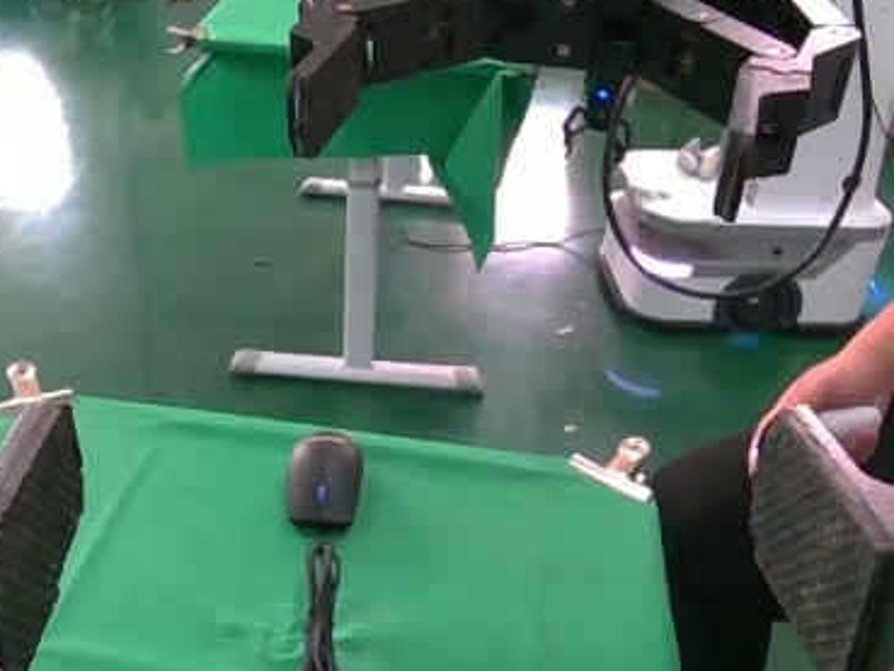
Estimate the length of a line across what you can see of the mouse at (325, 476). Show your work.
Real size ≈ 8.3 cm
Endpoints: (321, 532), (329, 433)
Apparent size = √((329 - 321)² + (532 - 433)²) = 99 px
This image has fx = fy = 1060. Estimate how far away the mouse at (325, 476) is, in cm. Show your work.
Depth = focal length · real size / apparent size = 1060 · 8.3 / 99 = 88.9 cm
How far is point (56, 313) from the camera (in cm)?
237.4
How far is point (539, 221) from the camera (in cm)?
281.2
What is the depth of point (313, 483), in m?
0.83
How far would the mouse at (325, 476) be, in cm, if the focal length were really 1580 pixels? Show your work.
Depth = focal length · real size / apparent size = 1580 · 8.3 / 99 = 132.5 cm
